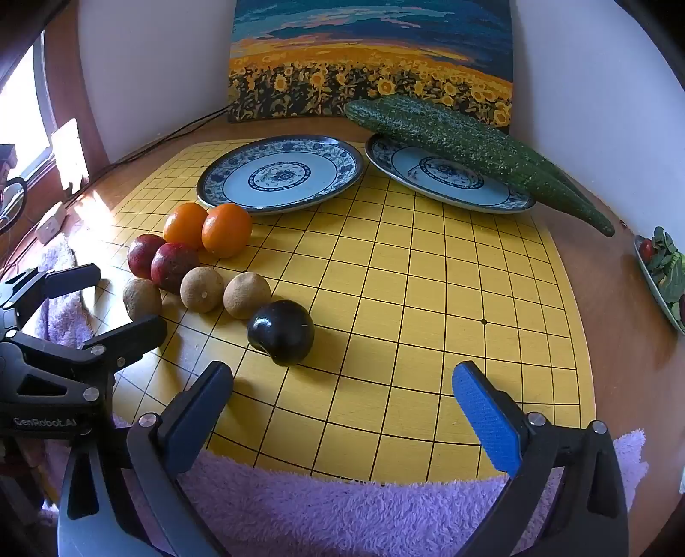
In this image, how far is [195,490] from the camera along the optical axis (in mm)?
72

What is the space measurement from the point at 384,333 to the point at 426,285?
0.041m

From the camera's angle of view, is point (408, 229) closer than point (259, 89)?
Yes

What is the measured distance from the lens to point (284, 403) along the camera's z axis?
0.106m

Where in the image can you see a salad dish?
(662,274)

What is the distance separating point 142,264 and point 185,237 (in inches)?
1.31

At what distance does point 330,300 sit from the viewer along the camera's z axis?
0.140 m

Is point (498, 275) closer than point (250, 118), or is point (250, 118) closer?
point (498, 275)

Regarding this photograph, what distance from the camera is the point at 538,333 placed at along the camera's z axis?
0.125 meters

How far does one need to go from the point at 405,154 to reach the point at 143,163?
16.04 inches

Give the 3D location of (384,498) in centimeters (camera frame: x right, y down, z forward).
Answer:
(1.6, 7.9, 7.4)

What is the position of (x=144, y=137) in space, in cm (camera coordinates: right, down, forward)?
(-41.9, -31.8, 36.9)

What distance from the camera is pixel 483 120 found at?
323 millimetres

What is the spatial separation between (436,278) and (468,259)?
31 millimetres

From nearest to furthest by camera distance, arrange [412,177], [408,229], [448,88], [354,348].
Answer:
[354,348] → [408,229] → [412,177] → [448,88]

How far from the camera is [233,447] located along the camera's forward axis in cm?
9.1

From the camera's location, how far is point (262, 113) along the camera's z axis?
36.3 centimetres

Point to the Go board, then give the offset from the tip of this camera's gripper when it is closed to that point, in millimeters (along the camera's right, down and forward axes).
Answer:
[428,300], offset (46, -29, 11)

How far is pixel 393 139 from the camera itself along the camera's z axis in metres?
0.236

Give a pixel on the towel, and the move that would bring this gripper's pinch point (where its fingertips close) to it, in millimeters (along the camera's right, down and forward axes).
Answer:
[343,510], offset (-1, 44, -60)

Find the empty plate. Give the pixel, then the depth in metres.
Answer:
(281, 174), 0.219 metres
